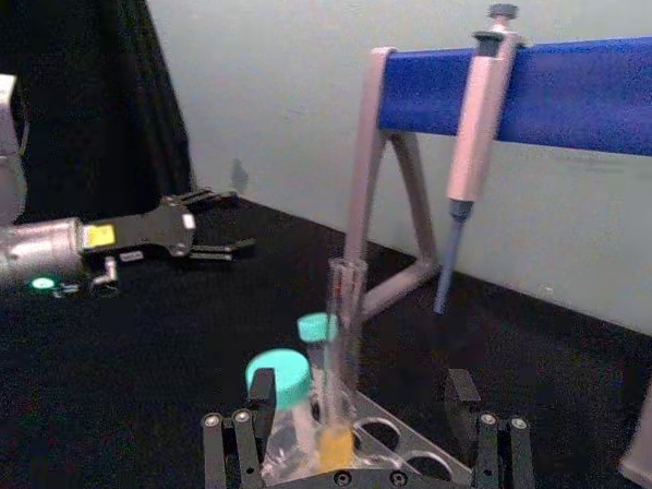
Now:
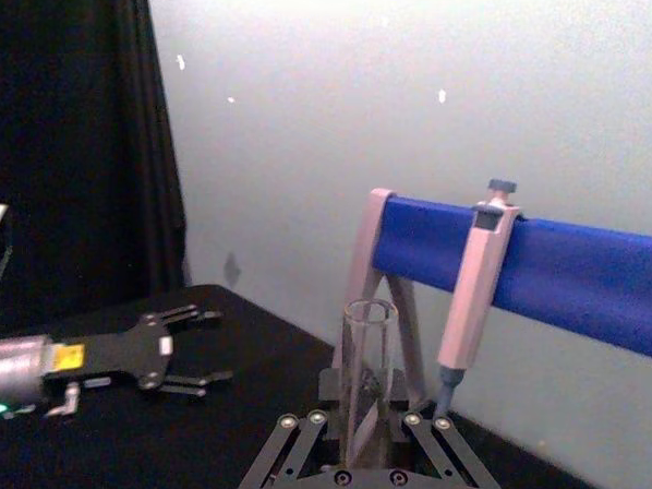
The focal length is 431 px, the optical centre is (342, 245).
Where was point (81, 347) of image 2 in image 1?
[110, 226]
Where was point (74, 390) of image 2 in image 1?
[111, 262]
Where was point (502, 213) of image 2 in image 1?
[502, 38]
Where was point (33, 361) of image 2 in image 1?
[69, 239]
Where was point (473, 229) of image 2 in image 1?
[475, 59]
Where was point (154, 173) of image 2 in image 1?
[147, 86]
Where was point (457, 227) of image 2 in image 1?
[459, 69]
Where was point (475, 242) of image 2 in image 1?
[478, 71]
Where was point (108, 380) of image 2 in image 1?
[141, 254]
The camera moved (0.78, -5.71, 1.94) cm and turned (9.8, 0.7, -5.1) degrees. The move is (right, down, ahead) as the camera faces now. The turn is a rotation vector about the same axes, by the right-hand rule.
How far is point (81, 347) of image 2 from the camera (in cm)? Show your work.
Same point in image 1: (110, 226)
Lens distortion: small
Corrected for the turn = (110, 226) rotated by (-9.8, -0.7, 5.1) degrees = (102, 279)
Parallax in y = 279 − 347 = -68 px
Pixels from centre = 279 − 245 = 34 px
Depth = (focal length × move down − pixels from centre × move ahead) ÷ parallax = (431 × (-5.71) − 34 × 1.94) ÷ (-68) = (-2461.01 − 65.96) ÷ (-68) = -2526.97 ÷ (-68) = 37.2 cm
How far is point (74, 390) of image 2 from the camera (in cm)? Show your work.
Same point in image 1: (111, 262)
Lens distortion: small
Corrected for the turn = (111, 262) rotated by (-9.8, -0.7, 5.1) degrees = (96, 316)
Parallax in y = 316 − 390 = -74 px
Pixels from centre = 316 − 245 = 71 px
Depth = (focal length × move down − pixels from centre × move ahead) ÷ parallax = (431 × (-5.71) − 71 × 1.94) ÷ (-74) = (-2461.01 − 137.74) ÷ (-74) = -2598.75 ÷ (-74) = 35.1 cm
